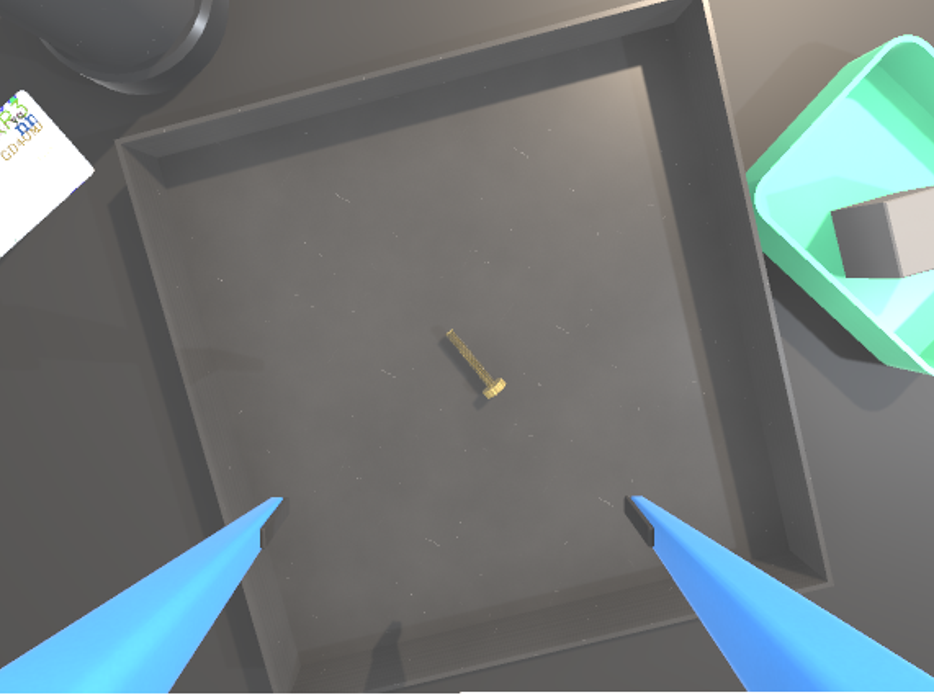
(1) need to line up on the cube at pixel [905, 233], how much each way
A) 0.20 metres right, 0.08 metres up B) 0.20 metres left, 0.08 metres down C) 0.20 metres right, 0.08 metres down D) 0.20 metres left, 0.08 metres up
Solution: A)
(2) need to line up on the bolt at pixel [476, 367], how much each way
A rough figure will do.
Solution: 0.01 metres right, 0.02 metres up
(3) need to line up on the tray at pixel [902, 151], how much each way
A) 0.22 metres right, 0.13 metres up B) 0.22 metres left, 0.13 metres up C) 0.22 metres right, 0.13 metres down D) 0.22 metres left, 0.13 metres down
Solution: A)
